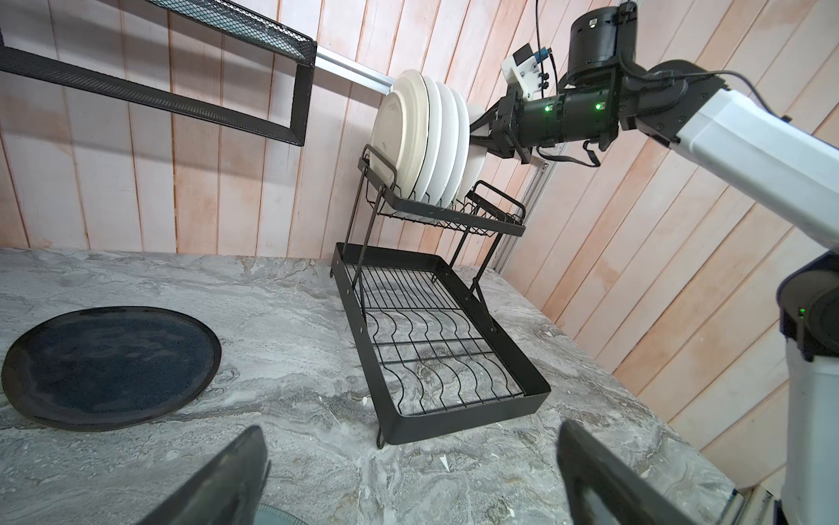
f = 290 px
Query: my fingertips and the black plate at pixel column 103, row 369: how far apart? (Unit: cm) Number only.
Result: 43.3
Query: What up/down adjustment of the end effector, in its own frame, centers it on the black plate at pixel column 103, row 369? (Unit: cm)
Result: 15.8 down
